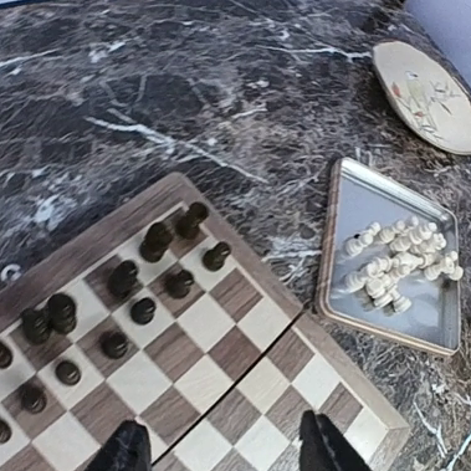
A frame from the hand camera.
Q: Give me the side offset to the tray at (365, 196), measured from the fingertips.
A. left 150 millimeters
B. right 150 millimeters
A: B. right 150 millimeters
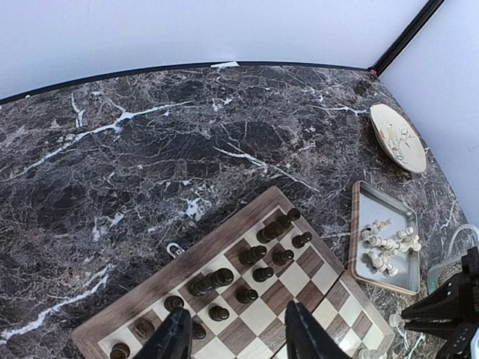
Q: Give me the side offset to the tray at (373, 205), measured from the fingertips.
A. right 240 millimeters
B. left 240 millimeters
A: A. right 240 millimeters
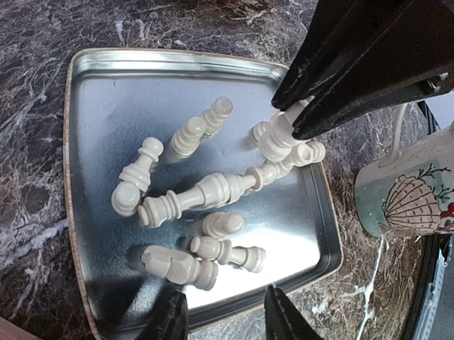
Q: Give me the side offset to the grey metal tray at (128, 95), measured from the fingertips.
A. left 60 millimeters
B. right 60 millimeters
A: A. left 60 millimeters
